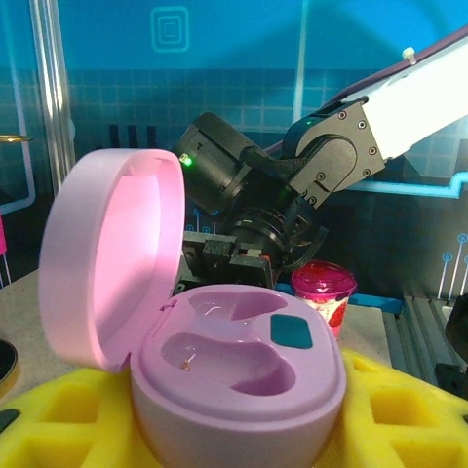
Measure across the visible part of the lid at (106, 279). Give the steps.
Actual size ≈ 3.8 cm
Edge pixels: (93, 366), (126, 149)
Size in pixels = √((126 − 93)² + (366 − 149)²) = 219 px
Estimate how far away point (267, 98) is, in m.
0.69
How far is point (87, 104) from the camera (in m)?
0.79
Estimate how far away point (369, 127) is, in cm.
28.6
